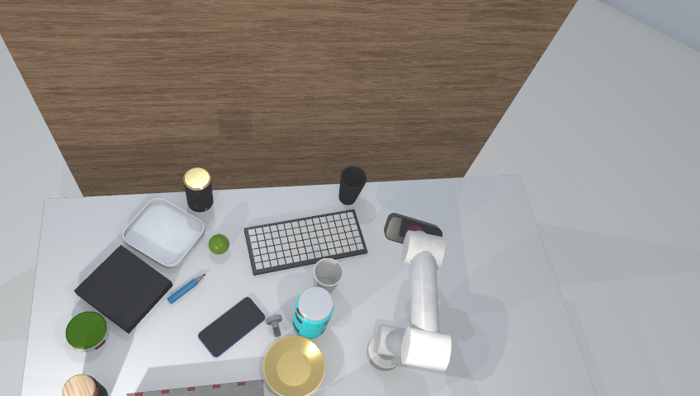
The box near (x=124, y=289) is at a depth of 1.28m.
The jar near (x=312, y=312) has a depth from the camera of 1.21m.
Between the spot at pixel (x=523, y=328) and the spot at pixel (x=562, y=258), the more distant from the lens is the spot at pixel (x=562, y=258).
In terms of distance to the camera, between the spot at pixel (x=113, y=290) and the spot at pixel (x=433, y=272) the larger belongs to the spot at pixel (x=113, y=290).
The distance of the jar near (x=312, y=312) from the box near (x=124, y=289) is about 0.45m.
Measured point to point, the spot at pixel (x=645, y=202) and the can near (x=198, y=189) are 2.08m apart.
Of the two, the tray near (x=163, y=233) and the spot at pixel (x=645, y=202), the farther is the spot at pixel (x=645, y=202).
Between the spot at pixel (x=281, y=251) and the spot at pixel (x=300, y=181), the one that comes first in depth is the spot at pixel (x=281, y=251).
